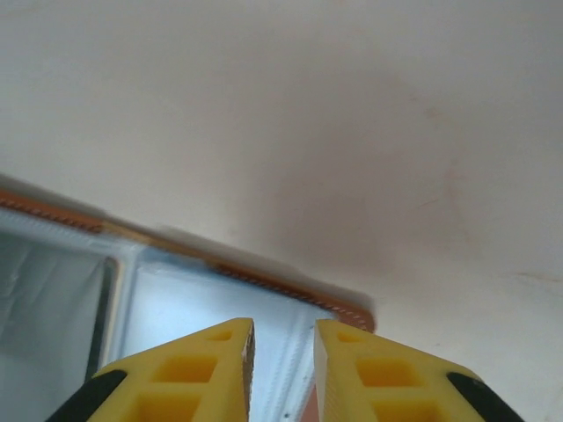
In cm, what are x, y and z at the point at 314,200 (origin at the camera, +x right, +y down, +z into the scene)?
(1.2, -0.4, 11.6)

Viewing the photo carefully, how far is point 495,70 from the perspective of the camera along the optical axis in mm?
103

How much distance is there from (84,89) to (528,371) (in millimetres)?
183

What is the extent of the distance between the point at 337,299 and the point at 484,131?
73mm

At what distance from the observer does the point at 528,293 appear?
11.8cm

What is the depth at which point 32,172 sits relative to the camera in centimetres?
12.0

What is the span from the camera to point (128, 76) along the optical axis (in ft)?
0.363

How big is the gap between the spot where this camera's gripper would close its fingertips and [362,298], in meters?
0.040

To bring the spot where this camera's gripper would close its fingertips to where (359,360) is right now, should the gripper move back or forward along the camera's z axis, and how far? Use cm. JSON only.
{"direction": "back", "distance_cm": 2.5}

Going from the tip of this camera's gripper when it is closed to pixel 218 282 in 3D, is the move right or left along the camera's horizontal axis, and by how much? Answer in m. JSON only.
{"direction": "left", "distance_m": 0.023}

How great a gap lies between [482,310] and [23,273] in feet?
0.548

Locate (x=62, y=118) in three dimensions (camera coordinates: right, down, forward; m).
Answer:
(-0.073, -0.031, 0.115)

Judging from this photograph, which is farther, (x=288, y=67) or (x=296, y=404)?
(x=296, y=404)

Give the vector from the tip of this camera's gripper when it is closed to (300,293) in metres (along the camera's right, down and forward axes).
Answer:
(0.006, -0.004, 0.029)

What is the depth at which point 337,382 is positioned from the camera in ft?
0.205

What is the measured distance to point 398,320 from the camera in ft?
0.404

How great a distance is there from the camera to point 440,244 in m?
0.116

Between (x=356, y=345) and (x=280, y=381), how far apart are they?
7.0 cm

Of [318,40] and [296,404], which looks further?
[296,404]

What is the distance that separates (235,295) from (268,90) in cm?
7.1

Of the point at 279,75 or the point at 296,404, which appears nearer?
the point at 279,75

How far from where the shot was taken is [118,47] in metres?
0.109

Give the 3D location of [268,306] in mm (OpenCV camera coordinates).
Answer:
(-4, 34, 124)

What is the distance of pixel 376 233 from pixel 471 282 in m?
0.038

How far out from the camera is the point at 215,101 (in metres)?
0.111
